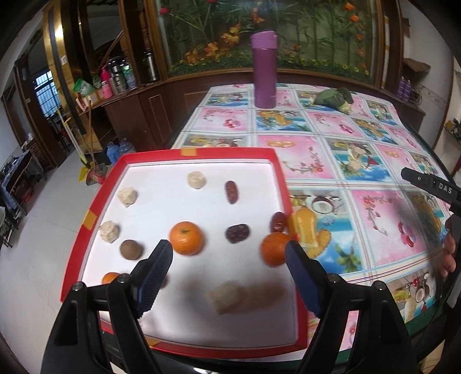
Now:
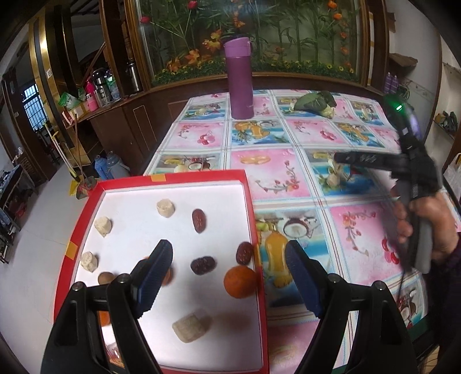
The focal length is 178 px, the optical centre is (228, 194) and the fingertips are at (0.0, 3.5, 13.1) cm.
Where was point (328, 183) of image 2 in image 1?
[349, 169]
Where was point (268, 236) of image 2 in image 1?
[298, 210]
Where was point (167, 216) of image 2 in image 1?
[198, 187]
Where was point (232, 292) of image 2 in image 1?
[269, 260]
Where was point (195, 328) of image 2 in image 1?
[231, 297]
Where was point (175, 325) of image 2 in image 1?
[210, 295]
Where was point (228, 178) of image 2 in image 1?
[259, 156]
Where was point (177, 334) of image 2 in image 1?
[211, 304]
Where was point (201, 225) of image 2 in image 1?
[234, 195]
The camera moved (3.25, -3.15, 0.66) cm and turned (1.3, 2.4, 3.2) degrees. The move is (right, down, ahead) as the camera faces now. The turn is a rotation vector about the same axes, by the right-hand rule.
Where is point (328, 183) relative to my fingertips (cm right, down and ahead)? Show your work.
Same point in image 1: (349, 169)
Lens distortion: too large to triangulate
Estimated depth ≈ 26.2 cm
Right of the camera ≈ 16.6 cm
Down from the camera ≈ -1.8 cm
From the fingertips = (right, down, depth) − fingertips = (16.6, -1.8, 26.2) − (0.0, 3.5, 13.1) = (16.6, -5.3, 13.1) cm
Between the fingers? no
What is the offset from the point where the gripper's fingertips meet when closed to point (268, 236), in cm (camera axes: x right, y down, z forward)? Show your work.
Same point in image 1: (298, 210)
Lens distortion: small
Without the rotation = (298, 210) rotated by (-1.3, -2.4, -3.2) degrees = (291, 210)
Shift in y = 210 − 236 = -26 px
Pixels from centre = 210 − 194 = 16 px
Depth = (focal length × move down − pixels from centre × move ahead) / shift = (178 × (-3.15) − 16 × 0.66) / (-26) = (-560.7 − 10.56) / (-26) = -571.26 / (-26) = 22.0 cm
Right of the camera ≈ 5.1 cm
Down from the camera ≈ 5.3 cm
From the fingertips = (right, down, depth) − fingertips = (5.1, 5.3, 22.0) − (0.0, 3.5, 13.1) = (5.1, 1.8, 8.9) cm
Between the fingers? no
